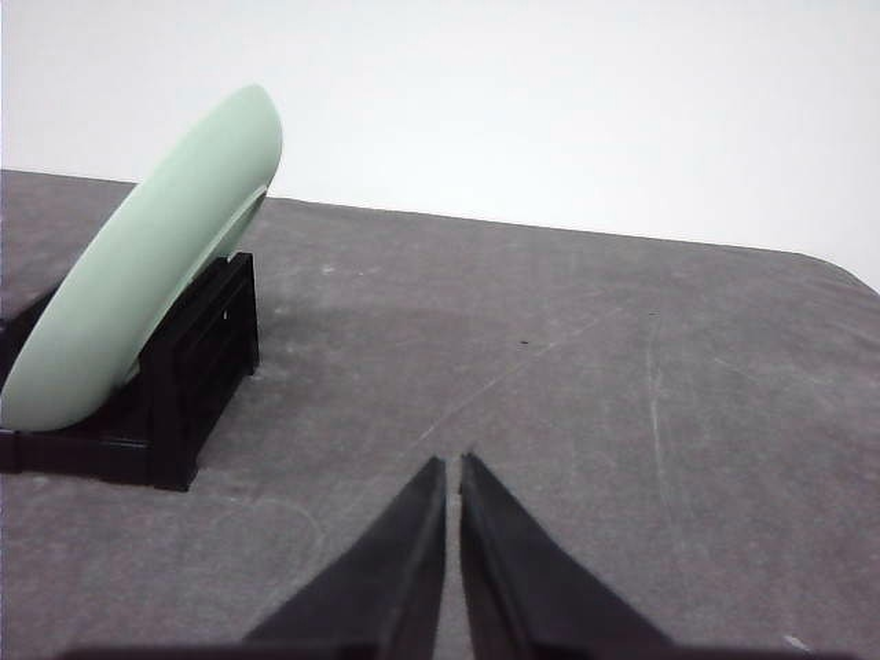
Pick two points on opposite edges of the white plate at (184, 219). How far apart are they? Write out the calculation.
Physical size: about 17.0 cm
Edge pixels: (15, 428), (272, 106)
Size in the image = sqrt((272 - 15)^2 + (428 - 106)^2) = 412 px
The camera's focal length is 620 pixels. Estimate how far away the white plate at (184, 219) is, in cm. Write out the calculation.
Distance = focal length * physical size / size in the image = 620 * 17.0 / 412 = 25.6 cm
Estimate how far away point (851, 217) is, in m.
0.703
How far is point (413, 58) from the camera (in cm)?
64.7
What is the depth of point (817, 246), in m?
0.720
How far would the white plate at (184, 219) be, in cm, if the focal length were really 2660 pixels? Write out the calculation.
Distance = focal length * physical size / size in the image = 2660 * 17.0 / 412 = 109.8 cm
